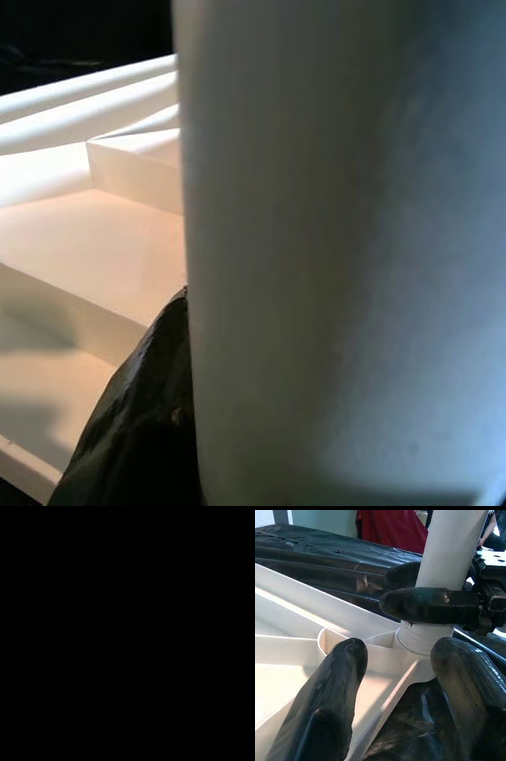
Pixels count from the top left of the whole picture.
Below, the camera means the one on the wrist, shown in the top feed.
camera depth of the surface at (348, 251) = 0.048 meters
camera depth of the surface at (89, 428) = 0.064 meters
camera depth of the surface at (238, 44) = 0.043 meters
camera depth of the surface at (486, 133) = 0.042 meters
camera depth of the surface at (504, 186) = 0.044 meters
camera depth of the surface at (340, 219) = 0.047 meters
